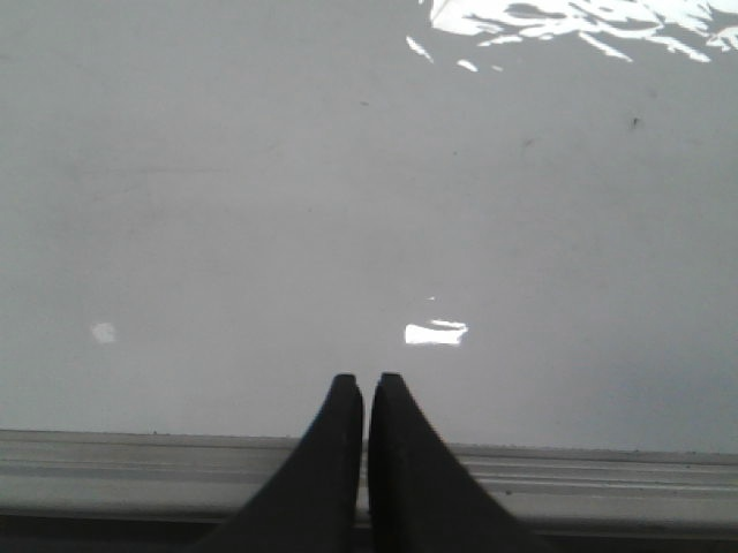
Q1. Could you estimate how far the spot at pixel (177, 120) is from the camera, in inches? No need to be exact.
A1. 7

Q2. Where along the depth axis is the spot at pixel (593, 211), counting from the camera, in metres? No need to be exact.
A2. 0.17

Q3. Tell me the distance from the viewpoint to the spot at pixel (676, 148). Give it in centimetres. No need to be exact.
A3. 17

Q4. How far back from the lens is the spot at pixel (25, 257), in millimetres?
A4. 164

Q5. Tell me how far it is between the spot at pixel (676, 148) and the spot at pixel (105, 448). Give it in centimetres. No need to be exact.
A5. 19

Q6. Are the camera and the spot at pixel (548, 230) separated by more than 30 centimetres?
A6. no

